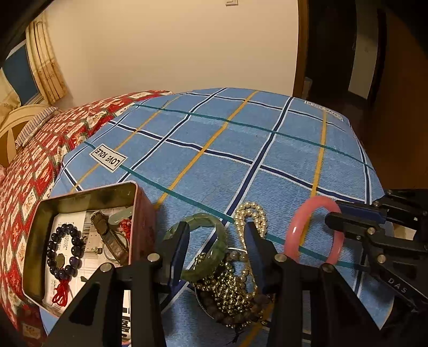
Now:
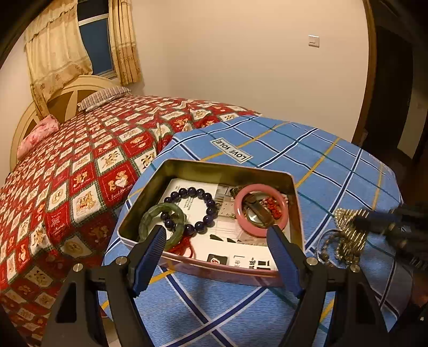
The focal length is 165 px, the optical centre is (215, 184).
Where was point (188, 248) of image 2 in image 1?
[69, 292]
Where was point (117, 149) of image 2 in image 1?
[32, 190]
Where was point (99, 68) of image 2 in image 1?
[26, 97]
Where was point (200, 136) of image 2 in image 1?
[82, 151]
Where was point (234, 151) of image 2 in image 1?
[110, 157]
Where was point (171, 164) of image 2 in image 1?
[44, 205]
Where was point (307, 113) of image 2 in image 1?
[237, 75]
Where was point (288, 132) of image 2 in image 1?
[181, 105]
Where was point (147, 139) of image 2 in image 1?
[50, 169]
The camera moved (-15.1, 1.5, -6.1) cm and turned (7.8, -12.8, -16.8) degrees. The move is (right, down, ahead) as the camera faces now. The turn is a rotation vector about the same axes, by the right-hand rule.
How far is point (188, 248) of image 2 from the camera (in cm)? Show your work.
In image 1: (69, 292)
Lens distortion: too large to triangulate
Depth by eye ≈ 18.8 cm
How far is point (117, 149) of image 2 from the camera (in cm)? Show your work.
In image 1: (32, 190)
Lens distortion: too large to triangulate
Depth by eye ≈ 40.0 cm
